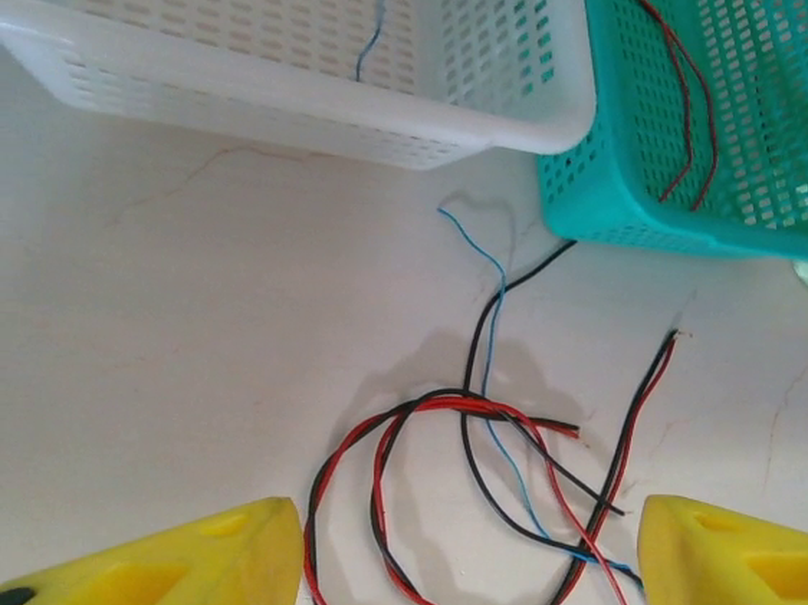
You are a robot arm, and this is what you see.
Compared with the jaws, the green basket at <797, 193> is off to the right.
Ignoring sideways offset, the white basket at <478, 65> is ahead of the fingertips along the tool axis by 28.1 centimetres.
In the left-right direction, the white basket at <478, 65> is displaced from the claw by 0.6 centimetres to the right.
Relative to where the jaws point in the wrist view, the white basket at <478, 65> is 6.1 centimetres up.
